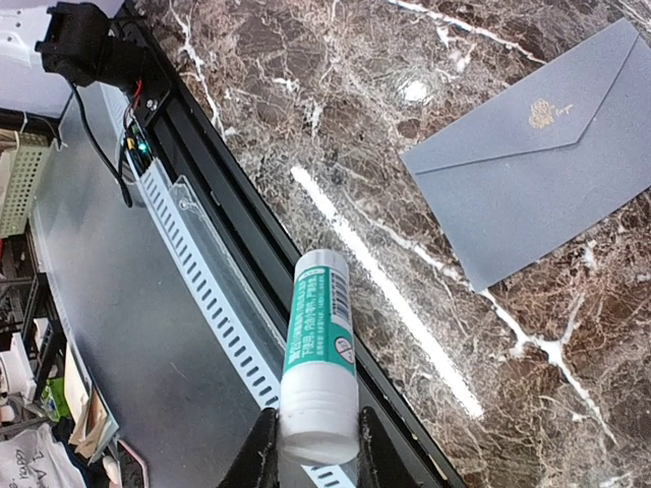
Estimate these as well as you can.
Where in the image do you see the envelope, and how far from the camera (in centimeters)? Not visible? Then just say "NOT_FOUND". (539, 203), 19.3 cm
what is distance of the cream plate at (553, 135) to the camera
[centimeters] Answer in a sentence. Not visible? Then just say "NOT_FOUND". NOT_FOUND
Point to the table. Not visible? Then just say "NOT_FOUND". (336, 102)
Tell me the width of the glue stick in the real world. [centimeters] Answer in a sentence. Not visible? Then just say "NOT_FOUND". In reality, the glue stick is 2.2 cm wide.
